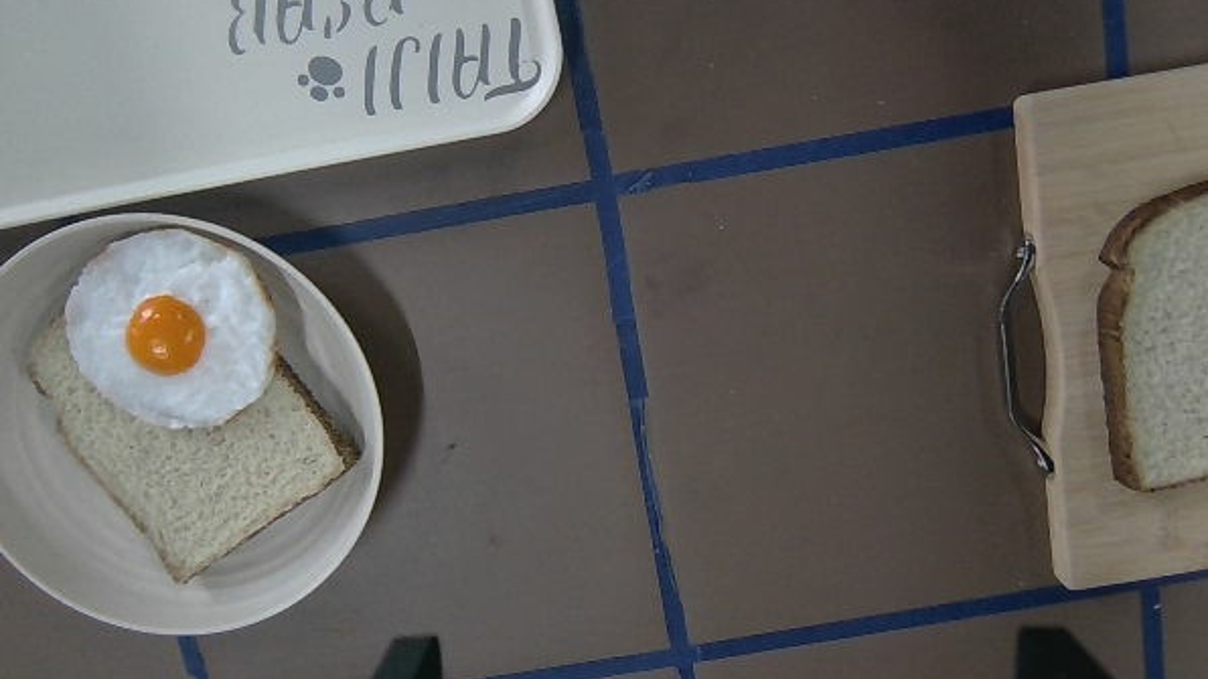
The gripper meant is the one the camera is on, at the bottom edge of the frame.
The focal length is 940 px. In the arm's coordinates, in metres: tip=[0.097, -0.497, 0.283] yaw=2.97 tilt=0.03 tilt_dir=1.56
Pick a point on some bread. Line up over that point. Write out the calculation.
Bread: at (1200, 290)
Going straight down, the gripper lands at: (676, 350)
Error right in the picture: about 0.231 m
Error up in the picture: about 0.026 m
Picture right, in the arm's axes = (cos(yaw), sin(yaw)) = (cos(2.97), sin(2.97)) = (-0.985, 0.171)
Picture up, in the arm's axes = (-sin(yaw), cos(yaw)) = (-0.171, -0.985)
Move = error right * picture right + error up * picture up = 0.231 * (-0.985, 0.171) + 0.026 * (-0.171, -0.985) = (-0.232, 0.014) m
Goal = tip + move = (0.097, -0.497) + (-0.232, 0.014) = (-0.135, -0.483) m
Distance to move = sqrt((-0.232)^2 + 0.014^2) = 0.232 m
Lined up to begin with (within 0.02 m)? 0.232 >= 0.02, so no
